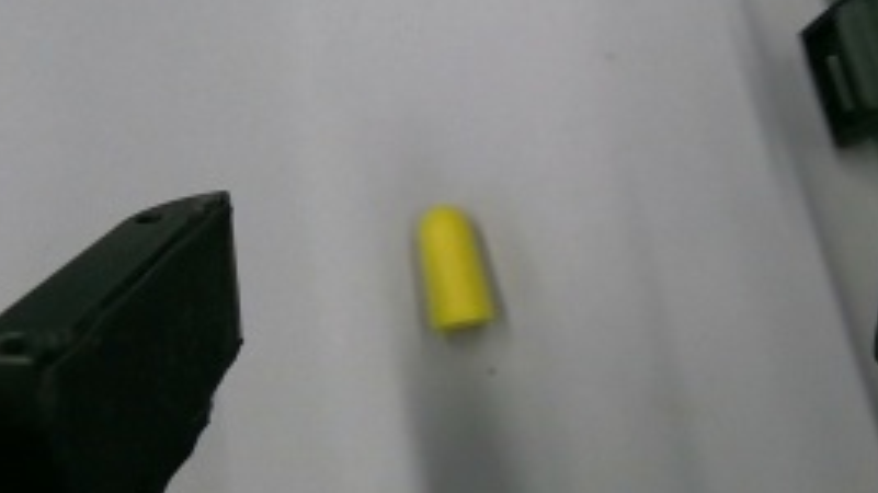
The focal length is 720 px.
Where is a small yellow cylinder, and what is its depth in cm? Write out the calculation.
Pixel: (458, 304)
Endpoints: (446, 204), (464, 328)
Apparent size = √((464 − 446)² + (328 − 204)²) = 125 px
Real size ≈ 2.5 cm
Depth = focal length × real size ÷ apparent size = 720 × 2.5 ÷ 125 = 14.4 cm
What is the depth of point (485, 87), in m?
0.160
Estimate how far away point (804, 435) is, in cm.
14.0
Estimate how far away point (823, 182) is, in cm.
15.3
